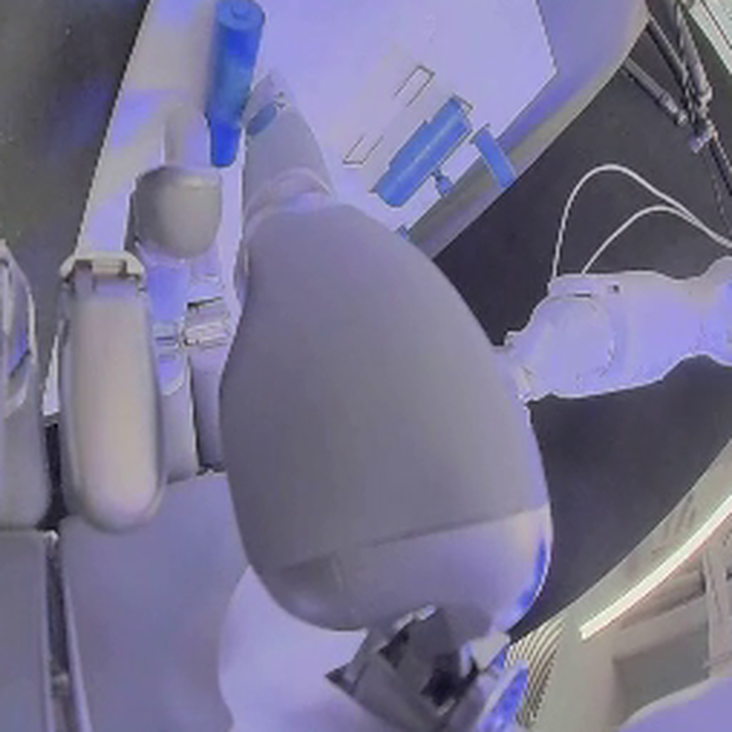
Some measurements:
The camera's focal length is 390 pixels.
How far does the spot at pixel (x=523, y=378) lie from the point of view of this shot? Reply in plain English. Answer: That's 44.0 cm.
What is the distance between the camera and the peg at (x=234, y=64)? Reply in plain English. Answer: Approximately 8.6 cm.
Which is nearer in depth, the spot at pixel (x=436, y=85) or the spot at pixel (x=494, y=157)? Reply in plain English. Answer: Going with the spot at pixel (x=436, y=85).
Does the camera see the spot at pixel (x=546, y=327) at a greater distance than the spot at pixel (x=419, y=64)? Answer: yep
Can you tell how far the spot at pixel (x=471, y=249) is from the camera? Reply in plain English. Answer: Approximately 88.1 cm.
